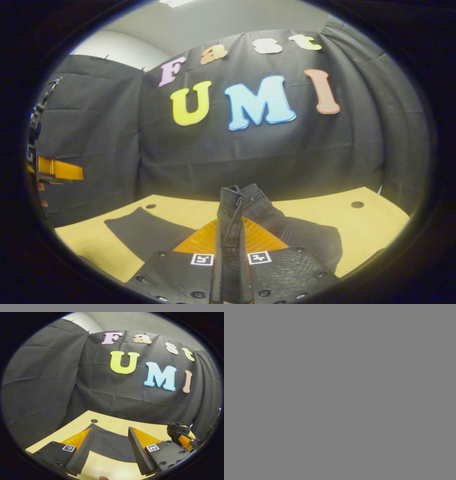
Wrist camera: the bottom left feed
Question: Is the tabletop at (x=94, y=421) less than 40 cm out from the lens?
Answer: no

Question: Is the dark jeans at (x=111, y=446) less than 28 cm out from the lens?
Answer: no

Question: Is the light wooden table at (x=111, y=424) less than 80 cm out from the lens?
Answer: yes

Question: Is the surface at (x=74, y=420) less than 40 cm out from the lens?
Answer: no

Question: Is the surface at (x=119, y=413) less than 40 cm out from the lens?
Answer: no

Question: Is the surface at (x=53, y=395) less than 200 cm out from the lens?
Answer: yes

